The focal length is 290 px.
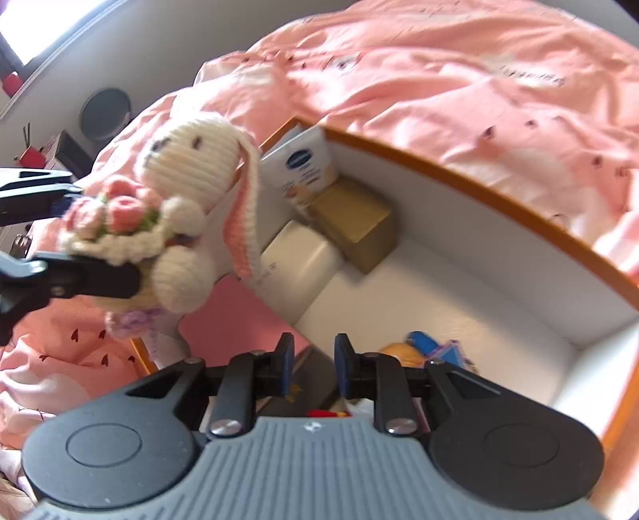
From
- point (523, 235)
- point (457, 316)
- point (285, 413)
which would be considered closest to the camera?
point (523, 235)

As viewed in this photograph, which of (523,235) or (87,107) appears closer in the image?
(523,235)

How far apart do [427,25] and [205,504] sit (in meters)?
0.63

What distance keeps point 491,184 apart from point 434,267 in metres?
0.10

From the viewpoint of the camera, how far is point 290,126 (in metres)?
0.22

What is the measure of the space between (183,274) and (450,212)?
16.7cm

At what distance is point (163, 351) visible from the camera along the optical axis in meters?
0.20

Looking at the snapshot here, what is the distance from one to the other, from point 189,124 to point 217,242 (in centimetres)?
12.5

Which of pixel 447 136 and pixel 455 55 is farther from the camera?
pixel 455 55

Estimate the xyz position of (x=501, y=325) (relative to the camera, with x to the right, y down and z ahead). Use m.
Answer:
(0.152, 0.045, 0.206)

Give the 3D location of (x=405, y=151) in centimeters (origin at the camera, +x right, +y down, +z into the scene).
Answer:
(5.7, -7.3, 17.0)

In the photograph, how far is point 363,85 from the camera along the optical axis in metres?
0.33

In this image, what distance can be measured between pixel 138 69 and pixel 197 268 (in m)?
1.35

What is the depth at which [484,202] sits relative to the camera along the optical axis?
0.497 feet

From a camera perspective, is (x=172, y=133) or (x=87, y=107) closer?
(x=172, y=133)

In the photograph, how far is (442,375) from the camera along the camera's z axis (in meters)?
0.08

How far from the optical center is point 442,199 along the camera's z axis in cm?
18.1

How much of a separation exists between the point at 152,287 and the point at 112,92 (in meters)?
1.27

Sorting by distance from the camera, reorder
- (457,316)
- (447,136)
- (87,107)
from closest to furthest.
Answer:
1. (457,316)
2. (447,136)
3. (87,107)

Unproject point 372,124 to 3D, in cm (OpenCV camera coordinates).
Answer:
(6.6, -16.3, 30.6)

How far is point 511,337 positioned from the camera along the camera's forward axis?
0.20 m

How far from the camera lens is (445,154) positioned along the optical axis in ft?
0.84

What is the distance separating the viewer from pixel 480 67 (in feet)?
1.09
